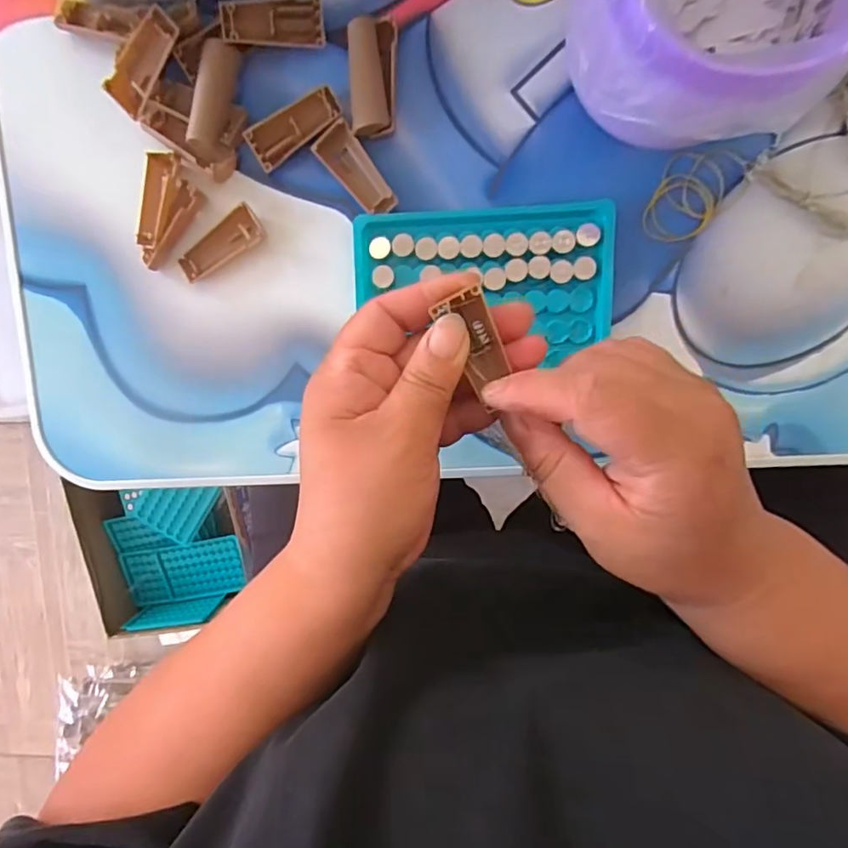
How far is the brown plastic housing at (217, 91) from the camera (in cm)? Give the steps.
Endpoints: (224, 40), (202, 157)
Physical span: about 6.0 cm
Apparent span = sqrt((224 - 202)^2 + (157 - 40)^2) = 119 px
Focal length: about 550 px
Distance from the camera = focal length * physical span / apparent span = 550 * 6.0 / 119 = 27.7 cm
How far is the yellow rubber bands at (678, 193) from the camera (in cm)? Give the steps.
Endpoints: (706, 154), (655, 241)
Physical span: about 5.1 cm
Apparent span = sqrt((706 - 655)^2 + (241 - 154)^2) = 101 px
Distance from the camera = focal length * physical span / apparent span = 550 * 5.1 / 101 = 27.8 cm
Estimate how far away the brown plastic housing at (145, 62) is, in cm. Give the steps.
Endpoints: (166, 13), (118, 104)
Physical span: about 5.2 cm
Apparent span = sqrt((166 - 118)^2 + (104 - 13)^2) = 103 px
Distance from the camera = focal length * physical span / apparent span = 550 * 5.2 / 103 = 27.8 cm
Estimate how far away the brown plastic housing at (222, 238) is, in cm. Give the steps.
Endpoints: (184, 273), (258, 218)
Physical span: about 5.0 cm
Apparent span = sqrt((258 - 184)^2 + (273 - 218)^2) = 92 px
Distance from the camera = focal length * physical span / apparent span = 550 * 5.0 / 92 = 29.9 cm
